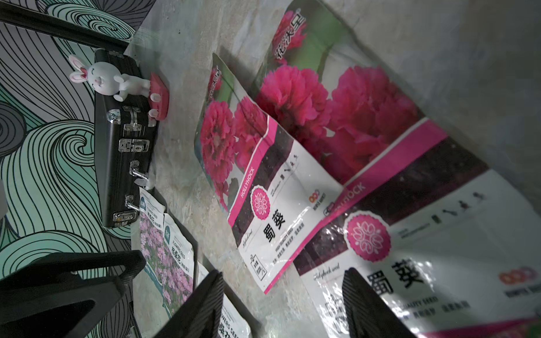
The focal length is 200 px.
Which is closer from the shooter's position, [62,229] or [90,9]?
[90,9]

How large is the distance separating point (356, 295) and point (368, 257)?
1.13 inches

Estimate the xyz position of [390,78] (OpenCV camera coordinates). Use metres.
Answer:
(0.056, -0.039, 0.089)

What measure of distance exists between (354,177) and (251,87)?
0.105 metres

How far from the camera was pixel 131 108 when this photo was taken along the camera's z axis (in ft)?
1.031

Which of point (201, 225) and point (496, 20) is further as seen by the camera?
point (201, 225)

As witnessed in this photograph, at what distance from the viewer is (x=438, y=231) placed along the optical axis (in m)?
0.079

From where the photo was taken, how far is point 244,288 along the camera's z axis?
178 millimetres

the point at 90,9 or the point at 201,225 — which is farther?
the point at 90,9

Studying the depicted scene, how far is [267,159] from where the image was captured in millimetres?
140

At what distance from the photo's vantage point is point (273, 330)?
153 millimetres

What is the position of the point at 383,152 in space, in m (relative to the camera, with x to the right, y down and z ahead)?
(0.054, -0.007, 0.092)

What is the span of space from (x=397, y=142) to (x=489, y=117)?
30 mm

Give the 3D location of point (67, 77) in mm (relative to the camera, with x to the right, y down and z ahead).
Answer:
(-511, -214, 509)

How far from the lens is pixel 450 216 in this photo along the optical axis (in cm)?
7.6

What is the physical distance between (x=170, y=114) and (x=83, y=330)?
0.239m

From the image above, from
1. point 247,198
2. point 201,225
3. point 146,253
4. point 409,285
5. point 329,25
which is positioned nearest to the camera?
point 409,285

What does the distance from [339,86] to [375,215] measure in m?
0.066

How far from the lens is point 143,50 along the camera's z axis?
38.5cm

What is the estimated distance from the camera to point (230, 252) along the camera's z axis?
193 millimetres

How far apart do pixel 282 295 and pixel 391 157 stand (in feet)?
0.386

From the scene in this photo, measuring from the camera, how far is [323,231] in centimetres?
11.8

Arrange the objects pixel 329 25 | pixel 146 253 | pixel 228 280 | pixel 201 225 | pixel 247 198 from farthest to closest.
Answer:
pixel 146 253 → pixel 201 225 → pixel 228 280 → pixel 247 198 → pixel 329 25
